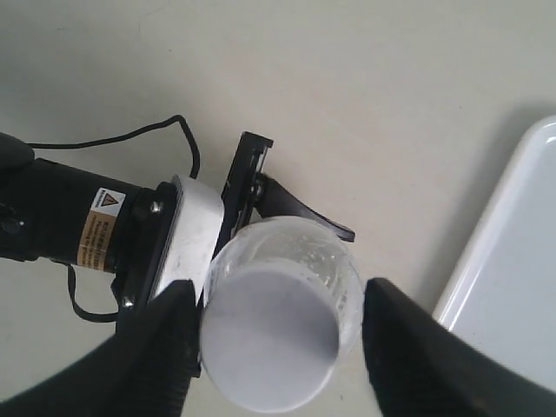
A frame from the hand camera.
The lateral offset of the white bottle cap at (271,332) from the gripper fingertips is 0.3 cm left.
